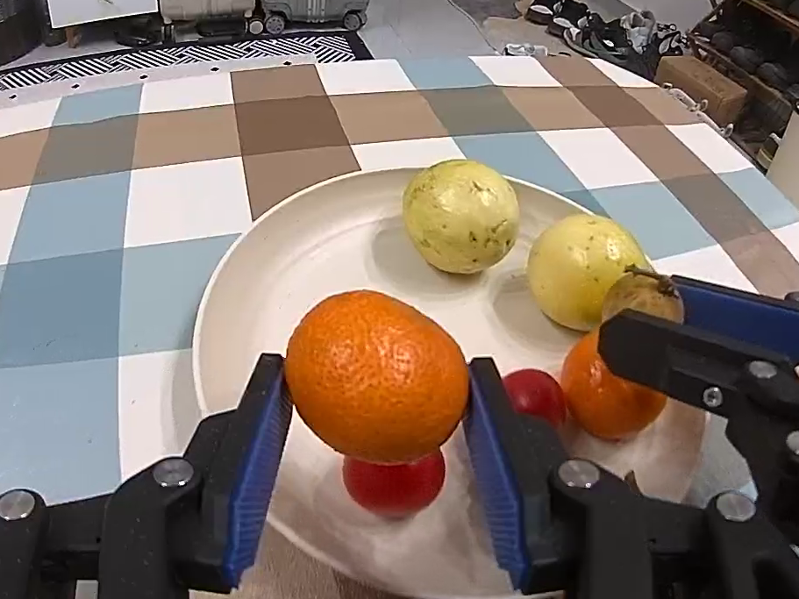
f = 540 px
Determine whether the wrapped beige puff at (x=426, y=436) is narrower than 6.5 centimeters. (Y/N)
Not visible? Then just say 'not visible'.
not visible
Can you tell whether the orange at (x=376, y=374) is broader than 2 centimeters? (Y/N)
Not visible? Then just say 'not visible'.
Y.
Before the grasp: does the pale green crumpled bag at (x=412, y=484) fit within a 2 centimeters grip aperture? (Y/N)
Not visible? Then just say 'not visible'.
not visible
